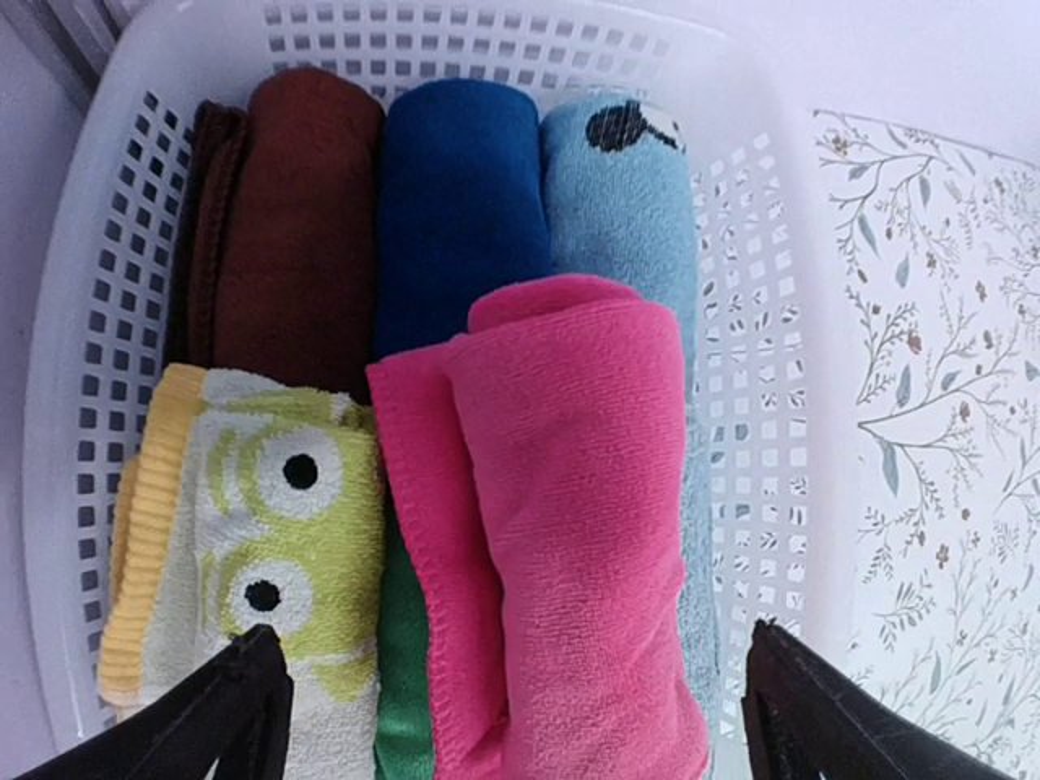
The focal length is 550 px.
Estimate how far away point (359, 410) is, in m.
0.153
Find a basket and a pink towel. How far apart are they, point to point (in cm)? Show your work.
Basket: pixel (774, 421), depth ≈ 18.9 cm
Pink towel: pixel (532, 431), depth ≈ 12.8 cm
Gap across the image ≈ 9.2 cm
Depth gap = 18.9 - 12.8 = 6.1 cm
Straight-line distance = √(gap across the image² + depth gap²) = √(9.2² + 6.1²) = 11.0 cm
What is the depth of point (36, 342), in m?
0.123
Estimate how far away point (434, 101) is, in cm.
20.0
